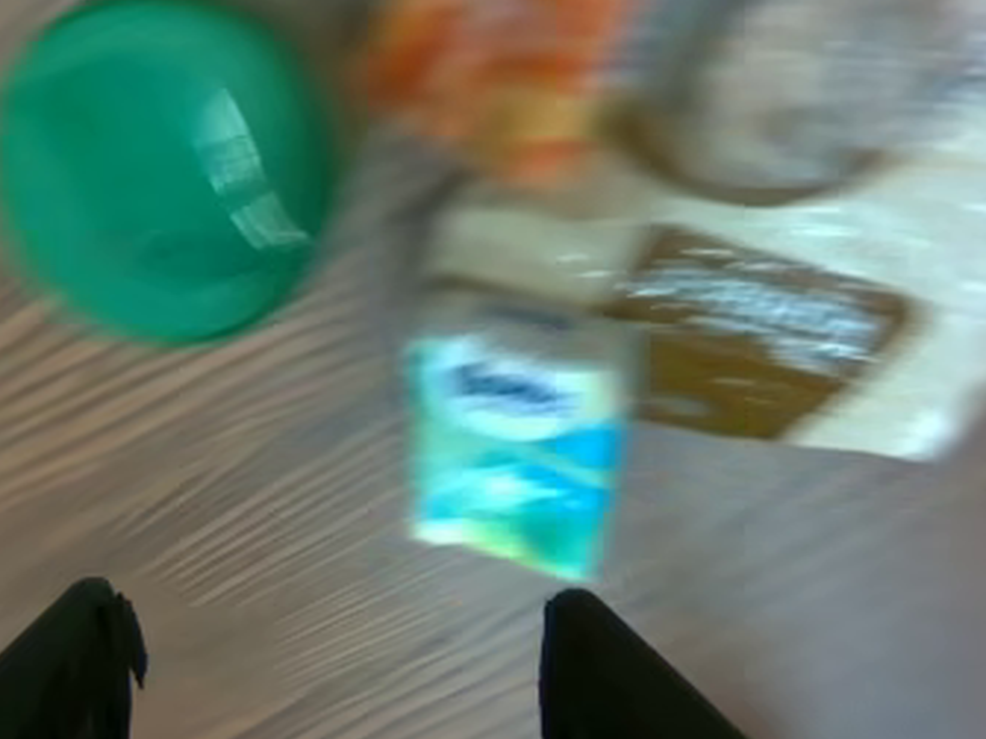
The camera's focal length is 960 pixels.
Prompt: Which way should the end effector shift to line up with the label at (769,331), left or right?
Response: Right

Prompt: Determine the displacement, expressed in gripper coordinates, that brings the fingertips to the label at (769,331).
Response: Right by 0.098 m; down by 0.035 m; forward by 0.134 m

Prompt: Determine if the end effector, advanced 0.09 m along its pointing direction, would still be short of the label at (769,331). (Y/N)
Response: Y

